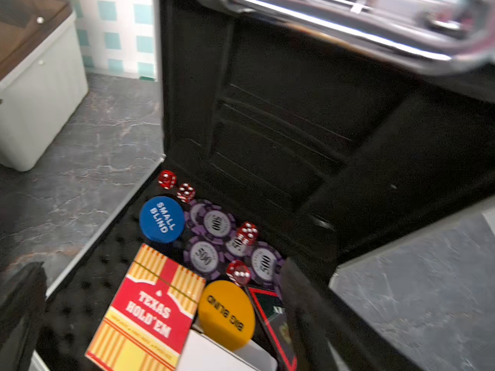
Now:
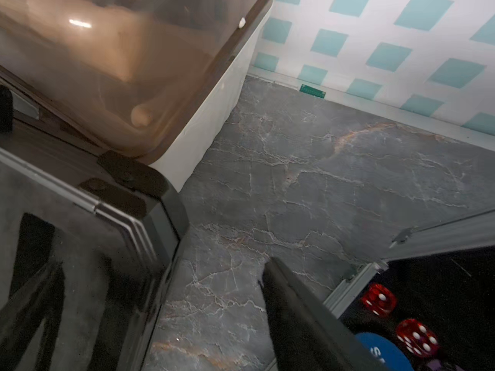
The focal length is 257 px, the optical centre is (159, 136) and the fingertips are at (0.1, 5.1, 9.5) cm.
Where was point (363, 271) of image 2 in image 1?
[156, 165]
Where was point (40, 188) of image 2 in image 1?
out of view
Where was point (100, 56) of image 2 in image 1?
out of view
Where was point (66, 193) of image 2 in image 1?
out of view
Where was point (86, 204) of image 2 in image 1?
out of view
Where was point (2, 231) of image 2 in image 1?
out of view
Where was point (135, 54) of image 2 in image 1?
out of view
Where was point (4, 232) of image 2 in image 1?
out of view
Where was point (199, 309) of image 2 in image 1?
[57, 225]
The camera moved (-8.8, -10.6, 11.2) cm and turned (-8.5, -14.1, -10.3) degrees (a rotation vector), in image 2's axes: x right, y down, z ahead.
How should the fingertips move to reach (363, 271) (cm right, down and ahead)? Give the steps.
Match in image 1: (156, 165)
Lens distortion: small
Corrected for the turn = (156, 165) rotated by (8.5, 14.1, 10.3) degrees = (218, 132)
Disparity in x = 218 - 363 = -145 px
Pixels from centre = 218 - 159 = 59 px
Depth = (focal length × move right - pixels from centre × move ahead) / disparity = (257 × (-8.8) - 59 × 11.2) / (-145) = (-2261.6 - 660.8) / (-145) = -2922.4 / (-145) = 20.2 cm
Right of the camera ≈ 16.1 cm
Down from the camera ≈ 9.8 cm
From the fingertips = (right, down, depth) - fingertips = (16.1, 9.8, 20.2) - (0.1, 5.1, 9.5) = (16.0, 4.7, 10.7) cm
Would closing now pinch that exact spot? no
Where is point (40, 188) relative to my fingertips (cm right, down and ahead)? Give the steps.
Match in image 1: out of view, so can't triangulate
Estimated depth ≈ 9.3 cm
Right of the camera = (x - centre x) × depth / focal length = (40 - 159) × 9.3 / 257 = -4.3 cm
Down from the camera = (y - centre y) × depth / focal length = (188 - 136) × 9.3 / 257 = 1.9 cm
From the fingertips = (right, down, depth) - fingertips = (-4.3, 1.9, 9.3) - (0.1, 5.1, 9.5) = (-4.4, -3.2, -0.2) cm
Would closing now pinch that exact spot? no
